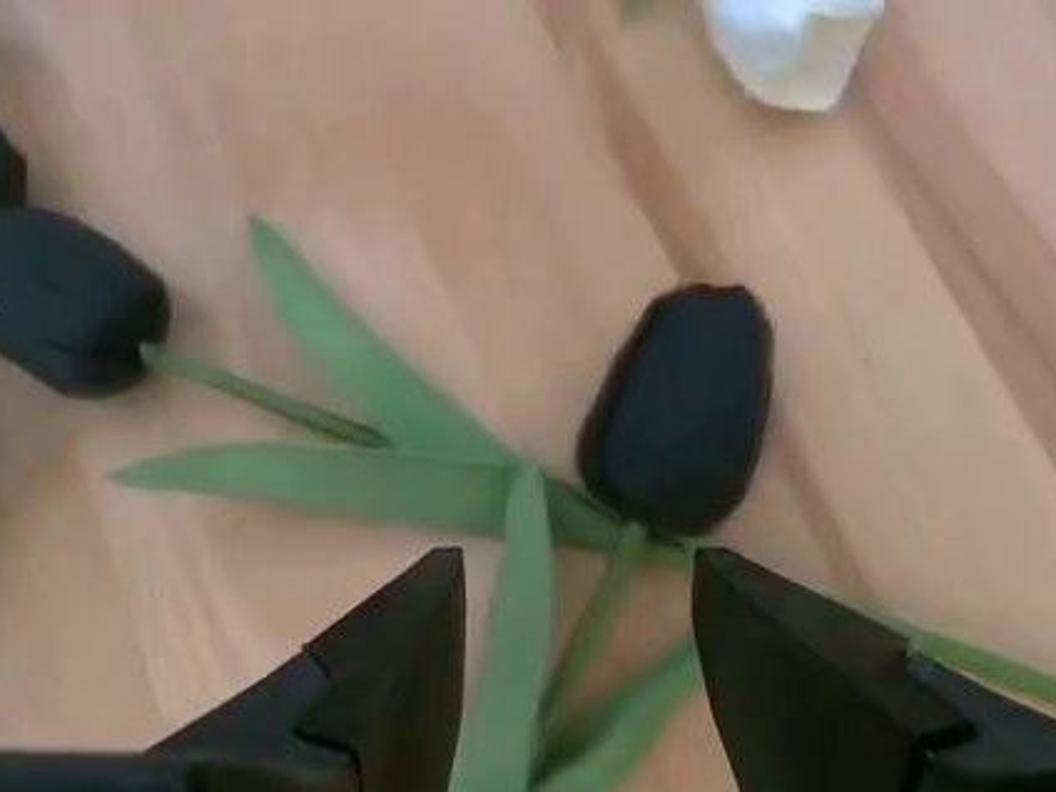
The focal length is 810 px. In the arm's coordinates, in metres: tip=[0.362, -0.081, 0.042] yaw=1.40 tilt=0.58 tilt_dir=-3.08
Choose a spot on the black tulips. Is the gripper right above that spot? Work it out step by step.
Black tulips: at (46, 297)
Going straight down, the gripper lands at: (602, 607)
Offset right in the image ~ -0.106 m
Offset up in the image ~ 0.059 m
Image right, in the arm's axes = (cos(yaw), sin(yaw)) = (cos(1.40), sin(1.40)) = (0.170, 0.985)
Image up, in the arm's axes = (-sin(yaw), cos(yaw)) = (-0.985, 0.170)
Move = offset right * image right + offset up * image up = -0.106 * (0.170, 0.985) + 0.059 * (-0.985, 0.170) = (-0.076, -0.094) m
New position = tip + move = (0.362, -0.081) + (-0.076, -0.094) = (0.286, -0.175) m
Distance to move = sqrt((-0.076)**2 + (-0.094)**2) = 0.121 m
Lined up (within 0.02 m)? 0.121 >= 0.02, so no
